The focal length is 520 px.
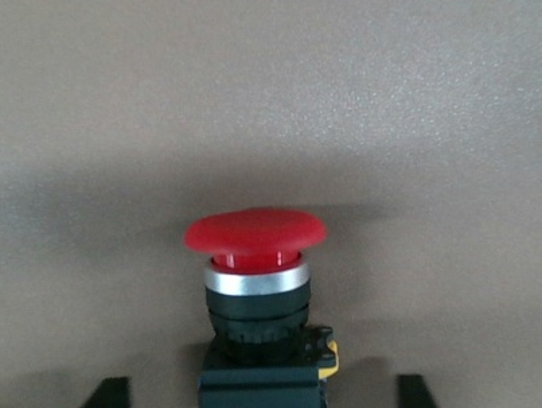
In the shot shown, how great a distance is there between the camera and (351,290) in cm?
16.5

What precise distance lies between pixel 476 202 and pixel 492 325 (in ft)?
0.131

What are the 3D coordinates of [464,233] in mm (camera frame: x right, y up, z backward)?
(61, -9, -160)

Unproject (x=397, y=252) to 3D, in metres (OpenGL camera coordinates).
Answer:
(0.040, -0.015, -0.163)

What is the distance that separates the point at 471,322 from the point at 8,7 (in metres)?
0.175

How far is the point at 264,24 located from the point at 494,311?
11.5 centimetres

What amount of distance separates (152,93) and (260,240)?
0.059m

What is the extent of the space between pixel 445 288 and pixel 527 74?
71 millimetres

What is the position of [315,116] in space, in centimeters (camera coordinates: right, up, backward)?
(1.4, 2.7, -16.0)

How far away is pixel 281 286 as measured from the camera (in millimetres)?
142

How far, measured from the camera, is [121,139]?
16.5 cm

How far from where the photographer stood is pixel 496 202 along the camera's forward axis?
15.9 cm

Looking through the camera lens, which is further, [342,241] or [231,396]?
[342,241]

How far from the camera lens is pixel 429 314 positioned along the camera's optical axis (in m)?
0.164

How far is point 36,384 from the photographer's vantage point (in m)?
0.175

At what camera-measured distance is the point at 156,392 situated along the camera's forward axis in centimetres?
17.3

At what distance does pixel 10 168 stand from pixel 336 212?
4.11 inches

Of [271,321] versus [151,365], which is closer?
[271,321]

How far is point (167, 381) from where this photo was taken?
0.567 feet

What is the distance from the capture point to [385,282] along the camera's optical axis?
0.538ft

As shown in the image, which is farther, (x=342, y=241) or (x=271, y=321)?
(x=342, y=241)
